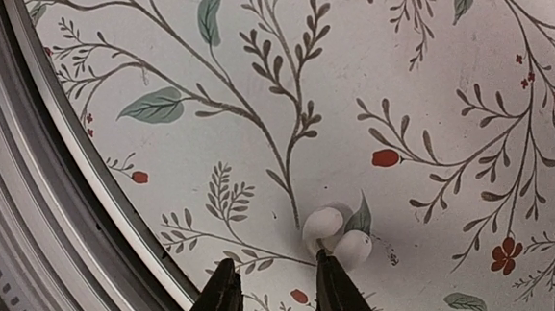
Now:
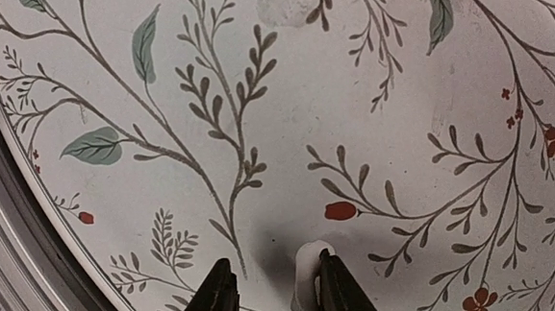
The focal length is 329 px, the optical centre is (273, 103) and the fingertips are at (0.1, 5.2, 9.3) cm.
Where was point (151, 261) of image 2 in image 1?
[205, 216]
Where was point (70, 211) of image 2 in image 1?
[123, 172]
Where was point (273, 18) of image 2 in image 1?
out of view
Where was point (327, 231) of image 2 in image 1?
[374, 177]
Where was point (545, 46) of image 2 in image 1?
[551, 21]
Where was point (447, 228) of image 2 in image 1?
[476, 177]
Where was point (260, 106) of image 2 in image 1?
[316, 64]
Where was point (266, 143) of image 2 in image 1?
[321, 97]
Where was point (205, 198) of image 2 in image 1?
[263, 149]
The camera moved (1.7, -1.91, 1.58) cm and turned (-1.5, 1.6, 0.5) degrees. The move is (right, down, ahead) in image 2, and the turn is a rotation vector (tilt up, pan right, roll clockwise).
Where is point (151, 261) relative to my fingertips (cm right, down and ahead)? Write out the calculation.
In image 1: (205, 216)
Lens distortion: too large to triangulate
Depth by eye: about 11.5 cm
Right of the camera: about -4.9 cm
Down from the camera: about 6.3 cm
From the fingertips = (right, down, depth) - fingertips = (-4.9, 6.3, 11.5) - (0.1, 5.2, 9.3) = (-5.0, 1.1, 2.2) cm
Between the fingers? no
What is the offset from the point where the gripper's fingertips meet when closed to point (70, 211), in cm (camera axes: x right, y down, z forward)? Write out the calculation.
In image 1: (123, 172)
Lens distortion: too large to triangulate
Depth by eye: about 12.0 cm
Right of the camera: about -8.9 cm
Down from the camera: about 4.7 cm
From the fingertips = (right, down, depth) - fingertips = (-8.9, 4.7, 12.0) - (0.1, 5.2, 9.3) = (-9.0, -0.5, 2.7) cm
Between the fingers? no
